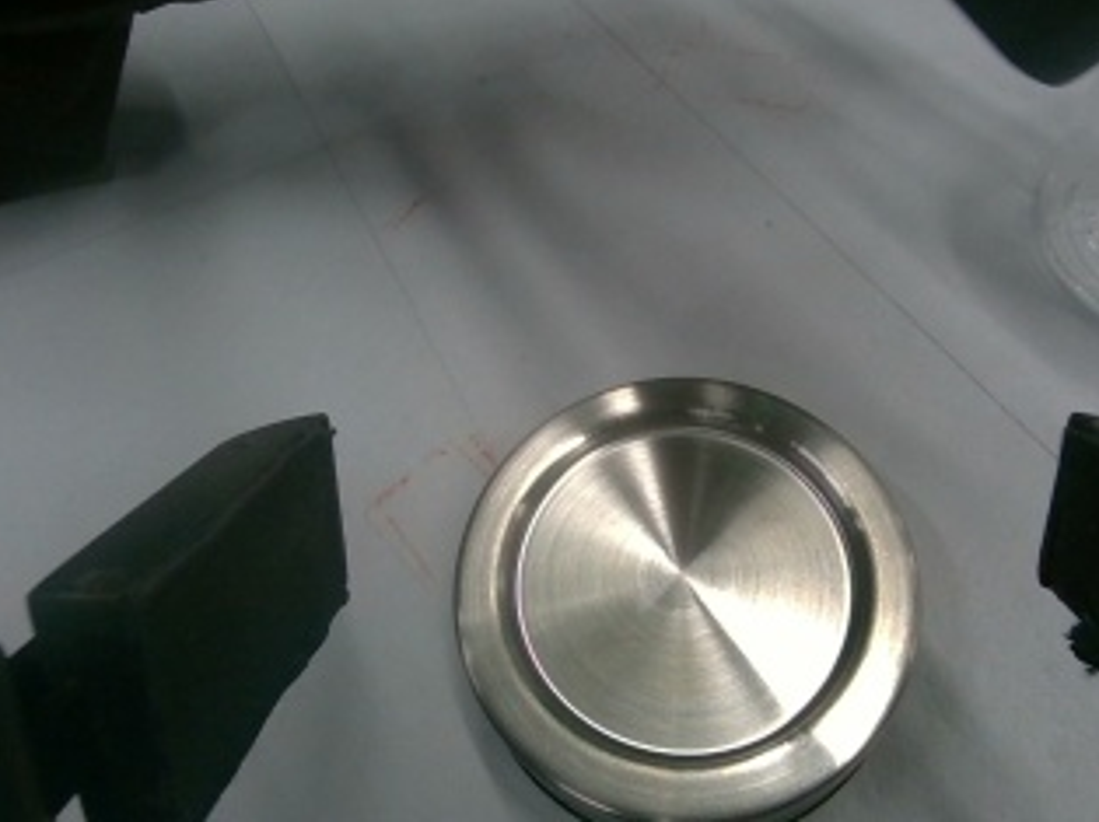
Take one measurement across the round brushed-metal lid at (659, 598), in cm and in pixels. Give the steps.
True size ≈ 6.8 cm
Opposite edges: (460, 598), (911, 598)
Size in the image = 911 − 460 = 451 px
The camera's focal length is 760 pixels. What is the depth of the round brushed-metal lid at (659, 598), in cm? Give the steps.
Distance = focal length × true size ÷ size in the image = 760 × 6.8 ÷ 451 = 11.5 cm
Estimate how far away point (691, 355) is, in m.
0.164
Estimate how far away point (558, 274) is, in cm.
18.0
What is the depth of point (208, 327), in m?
0.179
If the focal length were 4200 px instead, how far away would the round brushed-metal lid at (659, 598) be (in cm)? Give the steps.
Distance = focal length × true size ÷ size in the image = 4200 × 6.8 ÷ 451 = 63.3 cm
